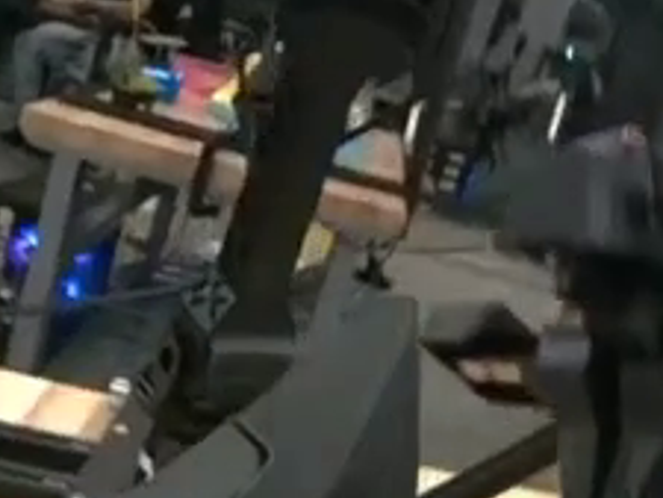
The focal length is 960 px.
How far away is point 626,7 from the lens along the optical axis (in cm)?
36.4

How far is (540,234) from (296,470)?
23.6 centimetres

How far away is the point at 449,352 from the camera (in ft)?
1.20

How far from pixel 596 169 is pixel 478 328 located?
0.10 metres

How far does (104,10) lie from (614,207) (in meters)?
4.18

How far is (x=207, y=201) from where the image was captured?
1913 mm

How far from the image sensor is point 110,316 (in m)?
2.62

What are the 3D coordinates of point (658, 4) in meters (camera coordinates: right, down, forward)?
(0.124, -0.093, 0.344)

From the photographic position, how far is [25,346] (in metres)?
2.20

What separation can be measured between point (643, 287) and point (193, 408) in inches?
15.99

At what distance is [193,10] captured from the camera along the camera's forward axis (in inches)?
174.16

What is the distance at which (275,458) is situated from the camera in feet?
0.23

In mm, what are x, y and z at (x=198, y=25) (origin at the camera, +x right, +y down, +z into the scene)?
(-587, -1028, 4430)

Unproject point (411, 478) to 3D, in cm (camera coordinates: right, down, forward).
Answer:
(0.8, 2.3, 9.8)

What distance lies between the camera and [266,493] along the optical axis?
0.07 m

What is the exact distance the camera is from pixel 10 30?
14.382 ft
